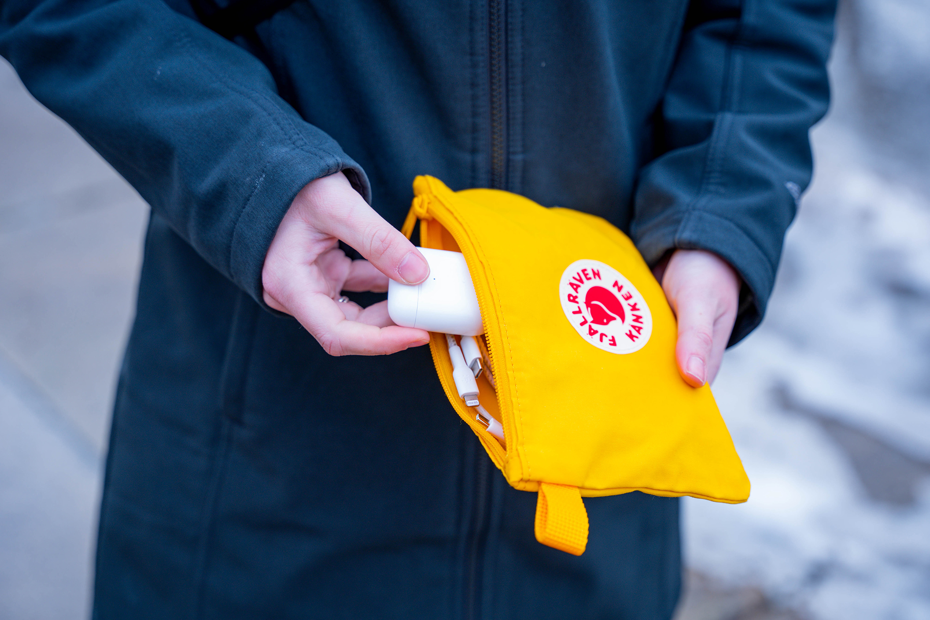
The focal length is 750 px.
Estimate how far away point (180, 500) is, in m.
0.59
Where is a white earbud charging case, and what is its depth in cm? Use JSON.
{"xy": [438, 298], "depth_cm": 42.5}
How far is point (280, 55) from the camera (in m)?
0.50
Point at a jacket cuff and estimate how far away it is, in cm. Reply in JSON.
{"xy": [276, 206], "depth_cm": 41.9}
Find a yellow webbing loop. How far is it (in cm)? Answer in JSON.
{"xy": [561, 518], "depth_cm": 37.1}
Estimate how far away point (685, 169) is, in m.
0.54
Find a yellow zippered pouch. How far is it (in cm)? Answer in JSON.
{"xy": [576, 361], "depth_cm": 41.7}
